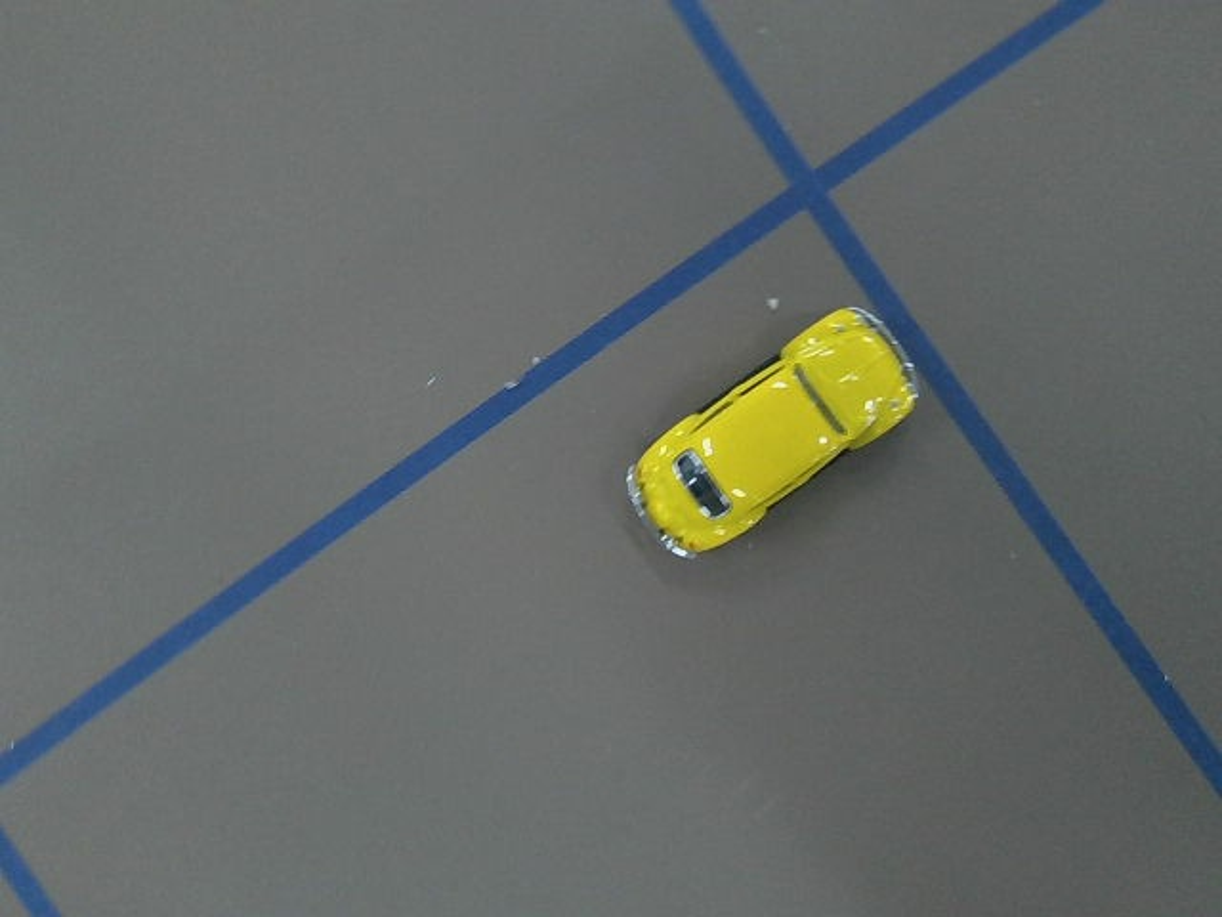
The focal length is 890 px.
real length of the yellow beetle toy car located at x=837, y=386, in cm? 10.8 cm
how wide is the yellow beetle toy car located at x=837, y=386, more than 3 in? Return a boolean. False
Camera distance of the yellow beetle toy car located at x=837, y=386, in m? 0.298 m
